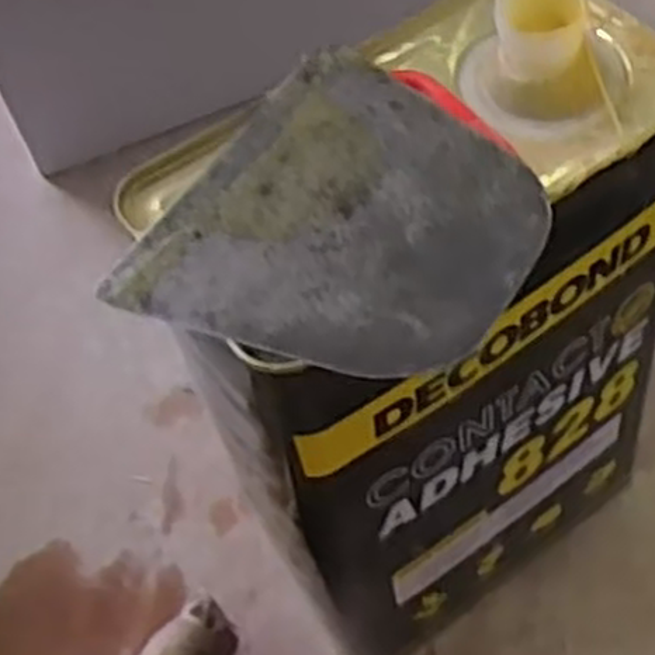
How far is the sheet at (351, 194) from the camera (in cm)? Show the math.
Opposite edges: (211, 165), (480, 342)
Actual size ≈ 8.8 cm
Size in the image = sqrt((480 - 211)^2 + (342 - 165)^2) = 322 px
Focal length ≈ 1080 px
Distance from the camera = focal length * actual size / size in the image = 1080 * 8.8 / 322 = 29.5 cm
